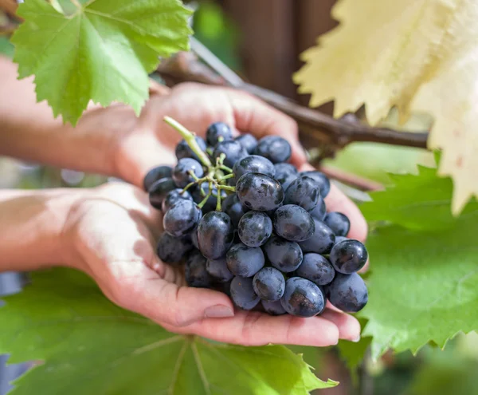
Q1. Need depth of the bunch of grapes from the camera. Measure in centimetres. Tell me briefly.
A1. Looks like 36.0 cm.

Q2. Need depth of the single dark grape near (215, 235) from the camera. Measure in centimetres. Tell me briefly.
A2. Looks like 36.6 cm.

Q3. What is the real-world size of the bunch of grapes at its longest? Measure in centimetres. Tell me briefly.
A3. Probably 15.4 cm.

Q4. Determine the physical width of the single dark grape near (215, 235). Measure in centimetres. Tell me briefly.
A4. roughly 2.0 cm

